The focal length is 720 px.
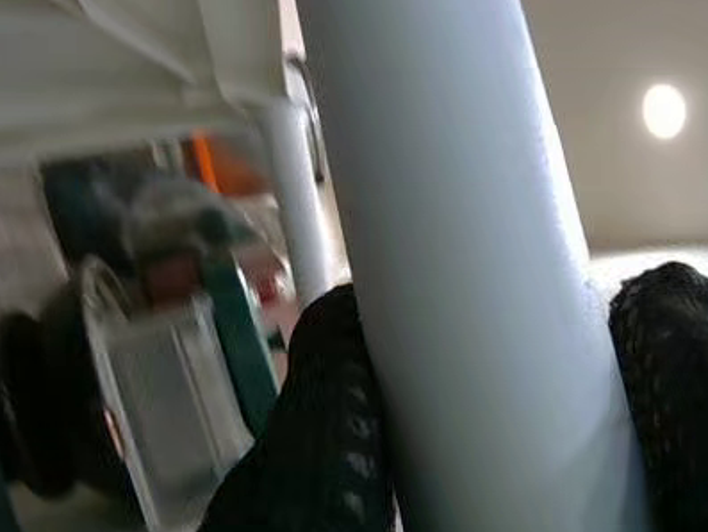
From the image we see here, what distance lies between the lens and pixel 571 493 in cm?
6.8

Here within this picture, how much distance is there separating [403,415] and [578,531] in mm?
20

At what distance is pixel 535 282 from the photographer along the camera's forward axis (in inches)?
2.90

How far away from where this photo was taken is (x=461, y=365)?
7.3 cm

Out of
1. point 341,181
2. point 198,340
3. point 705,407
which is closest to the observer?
point 705,407

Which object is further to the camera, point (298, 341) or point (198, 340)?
point (198, 340)

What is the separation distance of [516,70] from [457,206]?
0.02 metres

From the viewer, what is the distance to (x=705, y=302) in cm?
7.6

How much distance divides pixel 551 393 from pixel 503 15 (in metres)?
0.04

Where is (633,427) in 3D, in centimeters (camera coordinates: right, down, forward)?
(2.8, 1.6, 7.1)

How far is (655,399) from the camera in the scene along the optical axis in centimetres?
6.8

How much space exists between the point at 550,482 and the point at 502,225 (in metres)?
0.03

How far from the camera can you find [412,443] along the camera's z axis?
7.4cm

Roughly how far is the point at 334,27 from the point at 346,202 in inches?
0.77

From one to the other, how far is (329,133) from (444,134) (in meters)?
0.02

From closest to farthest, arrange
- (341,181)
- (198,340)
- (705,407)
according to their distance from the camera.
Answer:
(705,407), (341,181), (198,340)

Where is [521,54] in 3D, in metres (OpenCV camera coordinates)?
(0.019, -0.024, 0.079)

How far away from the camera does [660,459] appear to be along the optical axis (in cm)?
6.5

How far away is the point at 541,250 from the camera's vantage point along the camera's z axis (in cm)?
7.5

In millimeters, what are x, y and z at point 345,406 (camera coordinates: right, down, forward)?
(-1, 13, 70)

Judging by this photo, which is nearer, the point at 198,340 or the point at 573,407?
the point at 573,407

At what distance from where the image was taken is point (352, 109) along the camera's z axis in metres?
0.08
